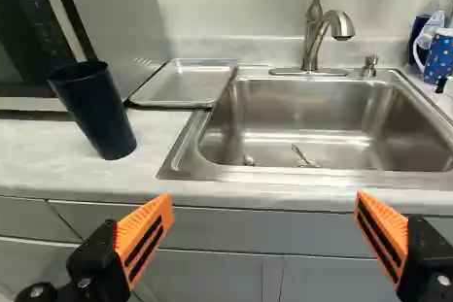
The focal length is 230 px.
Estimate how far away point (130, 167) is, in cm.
45.8
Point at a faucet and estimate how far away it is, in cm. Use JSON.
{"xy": [314, 34], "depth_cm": 67.0}
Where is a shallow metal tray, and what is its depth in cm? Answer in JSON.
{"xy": [185, 84], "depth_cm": 72.2}
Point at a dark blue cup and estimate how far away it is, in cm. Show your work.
Position in the image: (96, 109)
Endpoints: (75, 122), (118, 92)
Size in the image = sqrt((118 - 75)^2 + (122 - 92)^2) = 52 px
Actual size: about 8.6 cm
Distance = focal length * actual size / size in the image = 230 * 8.6 / 52 = 38.0 cm
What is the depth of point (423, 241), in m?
0.120
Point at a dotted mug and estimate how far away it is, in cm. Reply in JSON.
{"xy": [444, 52], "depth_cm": 64.6}
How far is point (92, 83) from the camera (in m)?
0.366
